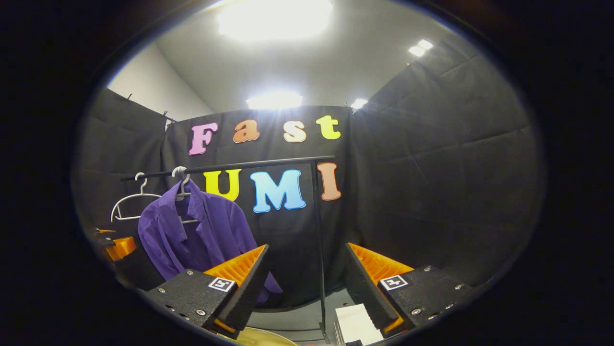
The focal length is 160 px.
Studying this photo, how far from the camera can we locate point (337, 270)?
1040 mm

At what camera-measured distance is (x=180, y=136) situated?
1.031 meters

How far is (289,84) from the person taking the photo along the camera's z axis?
7.626 ft

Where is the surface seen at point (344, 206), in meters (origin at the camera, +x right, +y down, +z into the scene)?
(0.275, 0.253, 1.114)

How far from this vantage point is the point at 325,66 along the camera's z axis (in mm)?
1811

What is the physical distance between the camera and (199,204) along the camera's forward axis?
1.163 feet

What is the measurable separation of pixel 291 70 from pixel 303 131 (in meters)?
1.643

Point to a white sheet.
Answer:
(355, 324)

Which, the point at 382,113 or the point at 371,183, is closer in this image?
the point at 382,113

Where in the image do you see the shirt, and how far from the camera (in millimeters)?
[201,235], 320 millimeters

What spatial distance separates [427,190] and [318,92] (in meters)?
2.910

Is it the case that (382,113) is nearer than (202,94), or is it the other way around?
(382,113)

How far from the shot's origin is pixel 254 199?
3.271 feet

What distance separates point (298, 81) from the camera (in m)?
2.250

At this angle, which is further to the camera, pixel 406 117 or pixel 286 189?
pixel 286 189

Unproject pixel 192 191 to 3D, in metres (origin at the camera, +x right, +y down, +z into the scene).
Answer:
(-0.340, 0.048, 0.358)

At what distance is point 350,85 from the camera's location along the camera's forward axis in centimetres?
238.9

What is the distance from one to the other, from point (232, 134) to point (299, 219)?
94.8 centimetres

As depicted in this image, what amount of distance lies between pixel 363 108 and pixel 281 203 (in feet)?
3.427
